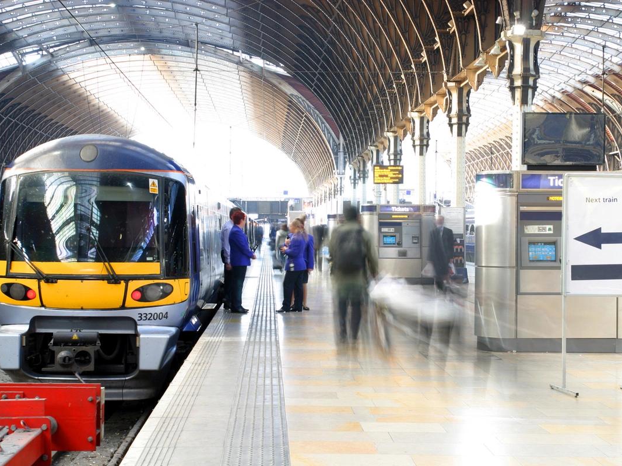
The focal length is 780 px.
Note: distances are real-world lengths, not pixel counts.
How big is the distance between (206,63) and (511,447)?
54.8 m

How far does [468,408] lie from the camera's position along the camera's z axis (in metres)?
6.46

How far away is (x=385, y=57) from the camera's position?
111ft

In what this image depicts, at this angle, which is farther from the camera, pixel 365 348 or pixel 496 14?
pixel 496 14

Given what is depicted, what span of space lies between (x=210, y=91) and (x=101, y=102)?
10101 mm

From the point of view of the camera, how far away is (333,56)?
138 ft

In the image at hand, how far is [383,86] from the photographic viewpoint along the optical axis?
3872cm

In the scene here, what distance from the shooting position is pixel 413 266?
918 inches

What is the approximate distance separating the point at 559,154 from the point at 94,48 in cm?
4652

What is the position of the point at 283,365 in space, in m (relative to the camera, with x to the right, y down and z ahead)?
(-0.30, 1.44, 8.45)

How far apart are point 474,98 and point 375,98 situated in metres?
18.7

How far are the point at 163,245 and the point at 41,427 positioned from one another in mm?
3759

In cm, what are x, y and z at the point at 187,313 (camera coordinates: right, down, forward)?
(-139, 90, 874)

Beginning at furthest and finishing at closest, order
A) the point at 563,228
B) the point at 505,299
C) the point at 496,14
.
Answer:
the point at 496,14 > the point at 505,299 > the point at 563,228

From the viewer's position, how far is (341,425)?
19.1ft

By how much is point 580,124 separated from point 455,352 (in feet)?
10.5

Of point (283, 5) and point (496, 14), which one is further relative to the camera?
point (283, 5)

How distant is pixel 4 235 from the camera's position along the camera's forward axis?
806 cm

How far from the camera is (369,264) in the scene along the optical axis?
9090mm

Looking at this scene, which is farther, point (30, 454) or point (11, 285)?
point (11, 285)

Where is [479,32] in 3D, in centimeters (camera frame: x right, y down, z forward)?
(493, -586, 2286)

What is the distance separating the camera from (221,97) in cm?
7300

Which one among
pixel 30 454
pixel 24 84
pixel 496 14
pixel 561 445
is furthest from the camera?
pixel 24 84
